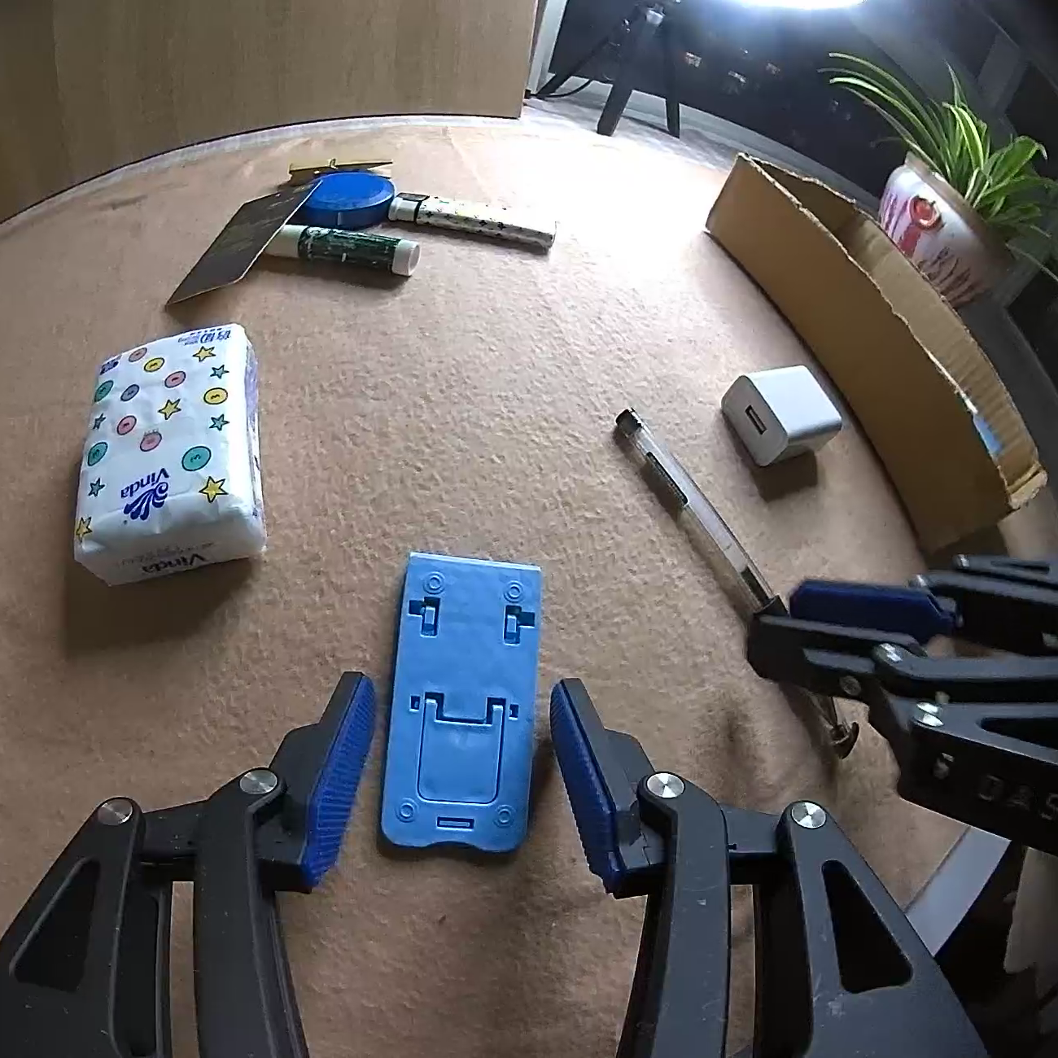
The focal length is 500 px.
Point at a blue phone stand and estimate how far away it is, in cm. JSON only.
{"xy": [464, 700], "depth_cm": 12.3}
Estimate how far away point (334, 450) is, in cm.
15.4
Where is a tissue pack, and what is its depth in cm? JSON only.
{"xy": [172, 450], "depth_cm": 11.5}
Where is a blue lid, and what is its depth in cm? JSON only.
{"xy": [345, 198], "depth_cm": 19.6}
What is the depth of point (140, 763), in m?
0.110
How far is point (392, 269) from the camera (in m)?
0.186
